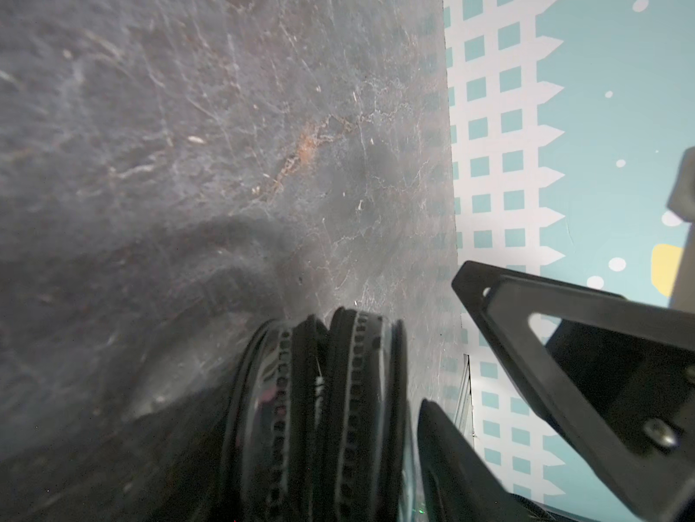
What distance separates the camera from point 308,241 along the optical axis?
0.422 ft

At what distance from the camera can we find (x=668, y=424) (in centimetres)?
10.0

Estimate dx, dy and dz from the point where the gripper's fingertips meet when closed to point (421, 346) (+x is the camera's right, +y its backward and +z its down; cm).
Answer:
(7.6, -19.7, 3.1)

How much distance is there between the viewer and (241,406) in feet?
0.245

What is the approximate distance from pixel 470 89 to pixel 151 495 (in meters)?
0.599

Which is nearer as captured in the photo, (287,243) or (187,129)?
(187,129)

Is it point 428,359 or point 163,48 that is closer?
point 163,48

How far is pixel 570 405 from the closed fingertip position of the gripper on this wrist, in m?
0.078

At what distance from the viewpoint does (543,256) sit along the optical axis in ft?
1.639

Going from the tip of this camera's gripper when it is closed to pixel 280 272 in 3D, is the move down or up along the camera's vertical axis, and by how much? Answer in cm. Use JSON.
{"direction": "up", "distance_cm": 4.4}

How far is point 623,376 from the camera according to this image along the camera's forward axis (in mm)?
115

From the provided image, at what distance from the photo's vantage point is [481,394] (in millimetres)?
597

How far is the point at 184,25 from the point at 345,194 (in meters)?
0.097

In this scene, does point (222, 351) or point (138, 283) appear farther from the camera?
point (222, 351)

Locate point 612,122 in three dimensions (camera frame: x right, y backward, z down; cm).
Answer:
(38.1, -43.0, -18.7)

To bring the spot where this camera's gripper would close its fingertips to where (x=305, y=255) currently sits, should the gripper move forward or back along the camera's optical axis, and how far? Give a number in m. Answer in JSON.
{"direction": "forward", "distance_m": 0.030}

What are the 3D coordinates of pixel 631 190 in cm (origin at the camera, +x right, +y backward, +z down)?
(41.0, -43.5, -9.6)

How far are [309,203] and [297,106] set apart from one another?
0.127 feet

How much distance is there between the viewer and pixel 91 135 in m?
0.059

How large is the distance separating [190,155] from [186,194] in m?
0.010

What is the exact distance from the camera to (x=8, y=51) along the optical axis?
4.9 centimetres

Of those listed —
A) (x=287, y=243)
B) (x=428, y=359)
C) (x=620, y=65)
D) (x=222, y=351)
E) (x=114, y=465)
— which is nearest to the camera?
(x=114, y=465)

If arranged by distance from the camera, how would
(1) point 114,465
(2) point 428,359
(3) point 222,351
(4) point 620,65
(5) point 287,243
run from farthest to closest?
(4) point 620,65, (2) point 428,359, (5) point 287,243, (3) point 222,351, (1) point 114,465

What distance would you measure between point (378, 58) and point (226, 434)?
0.744 ft

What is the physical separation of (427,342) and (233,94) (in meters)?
0.286

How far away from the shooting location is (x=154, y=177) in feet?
0.232

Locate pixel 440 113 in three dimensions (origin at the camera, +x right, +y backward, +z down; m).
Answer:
(0.130, -0.410, -0.194)
